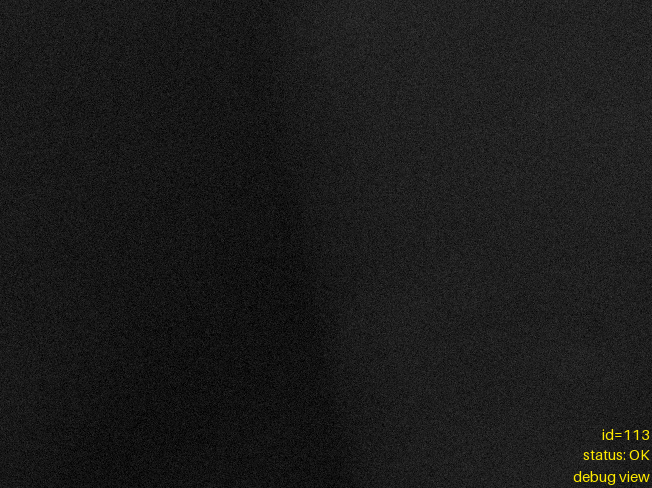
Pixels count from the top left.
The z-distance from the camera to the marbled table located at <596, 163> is 11 centimetres.
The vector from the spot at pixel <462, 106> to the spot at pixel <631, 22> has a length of 2 centimetres.
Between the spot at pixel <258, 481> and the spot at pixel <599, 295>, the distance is 4 centimetres.
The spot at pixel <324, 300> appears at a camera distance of 11 centimetres.
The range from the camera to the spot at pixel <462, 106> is 11 centimetres.
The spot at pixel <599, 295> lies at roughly 11 centimetres from the camera.
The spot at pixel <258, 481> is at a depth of 11 centimetres.
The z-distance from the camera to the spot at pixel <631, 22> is 11 centimetres.
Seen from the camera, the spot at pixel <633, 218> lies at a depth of 11 centimetres.
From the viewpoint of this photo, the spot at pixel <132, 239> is 11 centimetres away.
